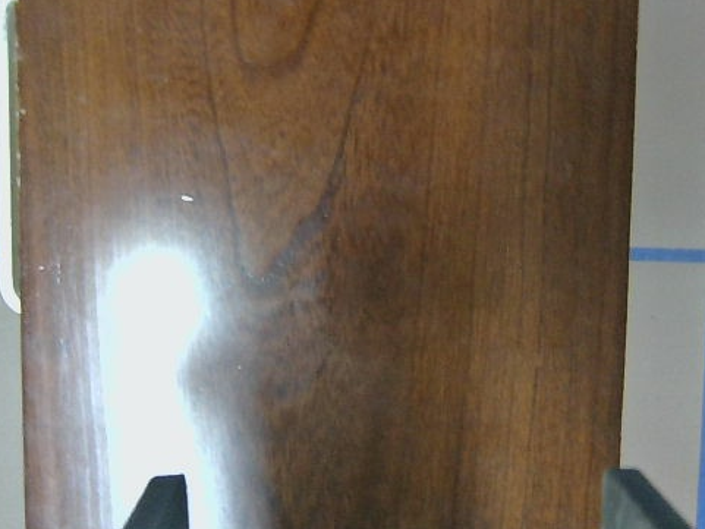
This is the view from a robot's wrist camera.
**Question:** Can you tell how far point column 41, row 293 is from the camera?
(A) 11.2 in
(B) 5.4 in
**Answer:** (A) 11.2 in

**Question:** Please report the distance between the lens and point column 120, row 109.
(A) 72.3 in
(B) 11.0 in
(C) 38.5 in
(D) 20.5 in
**Answer:** (B) 11.0 in

**Question:** What's the distance to point column 642, row 446 from the camera position?
(A) 12.7 in
(B) 7.9 in
(C) 20.6 in
(D) 4.9 in
**Answer:** (C) 20.6 in

**Question:** Please tell me the depth of point column 521, row 468 as seen from the camera.
(A) 6.3 in
(B) 11.8 in
**Answer:** (B) 11.8 in

**Question:** Can you estimate how far point column 521, row 468 is from point column 642, row 446?
(A) 10.7 in
(B) 16.7 in
(C) 26.0 in
(D) 6.9 in
**Answer:** (A) 10.7 in

